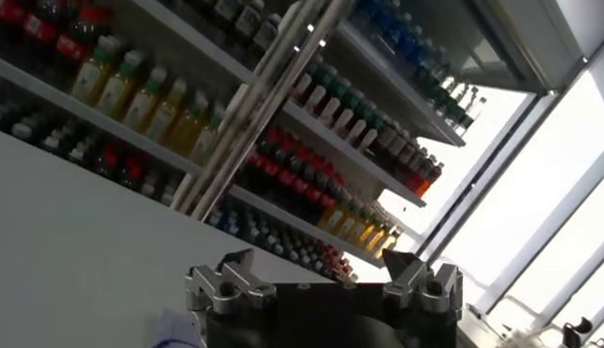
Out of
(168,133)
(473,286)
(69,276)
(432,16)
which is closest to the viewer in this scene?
(69,276)

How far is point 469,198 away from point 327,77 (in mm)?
1877

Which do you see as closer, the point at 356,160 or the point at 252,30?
the point at 252,30

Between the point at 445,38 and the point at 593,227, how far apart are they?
273.1cm

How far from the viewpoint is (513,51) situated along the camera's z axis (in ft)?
4.475

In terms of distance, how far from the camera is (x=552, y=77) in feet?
4.546

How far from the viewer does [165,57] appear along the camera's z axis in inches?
46.80

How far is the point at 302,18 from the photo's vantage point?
1.017m

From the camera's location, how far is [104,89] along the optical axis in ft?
2.973

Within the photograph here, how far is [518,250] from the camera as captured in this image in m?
2.898

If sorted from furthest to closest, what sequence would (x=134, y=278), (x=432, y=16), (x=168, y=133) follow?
1. (x=432, y=16)
2. (x=168, y=133)
3. (x=134, y=278)

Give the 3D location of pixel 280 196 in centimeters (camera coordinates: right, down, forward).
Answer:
(-8.4, 8.9, 123.0)

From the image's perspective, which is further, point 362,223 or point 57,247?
point 362,223

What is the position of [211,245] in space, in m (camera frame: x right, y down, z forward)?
(-0.148, 0.116, 0.509)

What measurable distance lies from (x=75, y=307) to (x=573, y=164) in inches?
138.74

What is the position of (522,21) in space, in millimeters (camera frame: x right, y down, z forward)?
(871, -601, 1240)

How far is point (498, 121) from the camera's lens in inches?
79.84

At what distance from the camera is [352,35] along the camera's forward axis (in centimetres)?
117.5

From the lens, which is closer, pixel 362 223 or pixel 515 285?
pixel 362 223

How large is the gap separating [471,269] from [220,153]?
105.02 inches

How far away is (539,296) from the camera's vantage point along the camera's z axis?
313.5cm

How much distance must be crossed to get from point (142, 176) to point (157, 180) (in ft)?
0.204

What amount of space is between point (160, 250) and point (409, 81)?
1.219 meters
